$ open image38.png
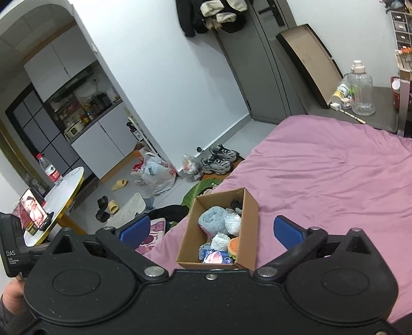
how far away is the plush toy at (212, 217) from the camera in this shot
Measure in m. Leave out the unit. 0.49
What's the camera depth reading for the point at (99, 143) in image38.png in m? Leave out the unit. 2.20
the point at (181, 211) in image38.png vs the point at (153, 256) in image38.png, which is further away point at (181, 211) in image38.png
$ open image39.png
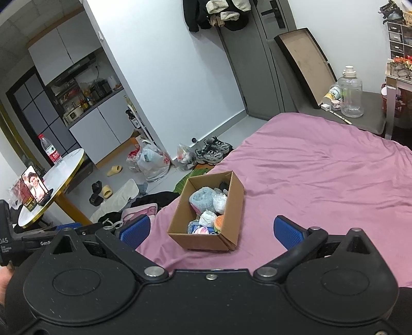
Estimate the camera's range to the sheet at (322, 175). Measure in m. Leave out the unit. 0.50
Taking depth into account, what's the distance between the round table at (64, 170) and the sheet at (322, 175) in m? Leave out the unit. 1.07
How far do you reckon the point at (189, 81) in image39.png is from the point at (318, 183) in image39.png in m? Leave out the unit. 1.34
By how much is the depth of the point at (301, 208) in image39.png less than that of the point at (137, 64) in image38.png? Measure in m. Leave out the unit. 0.69
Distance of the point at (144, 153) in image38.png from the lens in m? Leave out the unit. 1.85
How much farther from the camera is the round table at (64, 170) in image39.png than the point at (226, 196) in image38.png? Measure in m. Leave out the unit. 0.24
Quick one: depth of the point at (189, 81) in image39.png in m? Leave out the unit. 1.47
